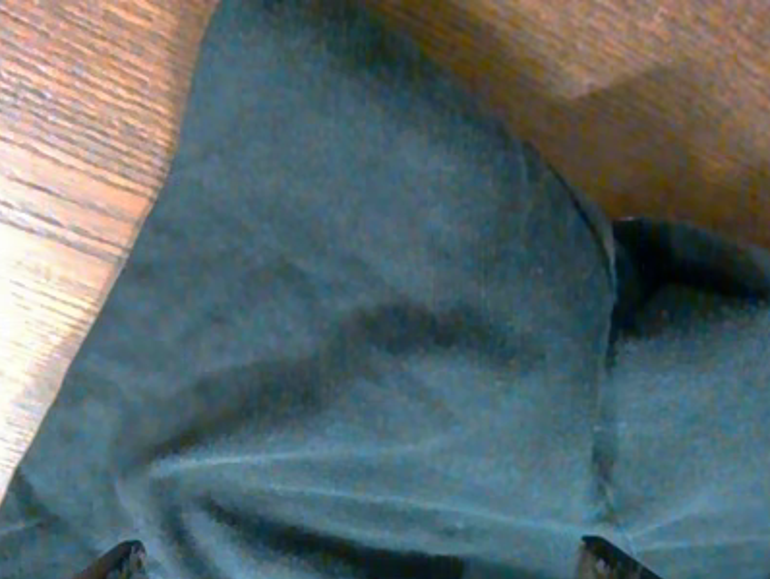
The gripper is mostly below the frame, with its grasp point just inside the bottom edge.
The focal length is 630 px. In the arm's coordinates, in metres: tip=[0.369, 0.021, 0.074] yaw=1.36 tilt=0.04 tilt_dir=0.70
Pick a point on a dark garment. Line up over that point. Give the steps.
Dark garment: pixel (414, 378)
Going straight down, the gripper lands at: (357, 367)
Offset right in the image ≈ 0.014 m
Offset up in the image ≈ -0.001 m
Image right, in the arm's axes = (cos(yaw), sin(yaw)) = (cos(1.36), sin(1.36)) = (0.209, 0.978)
Image up, in the arm's axes = (-sin(yaw), cos(yaw)) = (-0.978, 0.209)
Move = offset right × image right + offset up × image up = 0.014 × (0.209, 0.978) + (-0.001) × (-0.978, 0.209) = (0.004, 0.013) m
Target = tip + move = (0.369, 0.021) + (0.004, 0.013) = (0.373, 0.034) m
Length of the move = √(0.004² + 0.013²) = 0.014 m
Lined up before moving (within 0.02 m)? 0.014 < 0.02, so yes
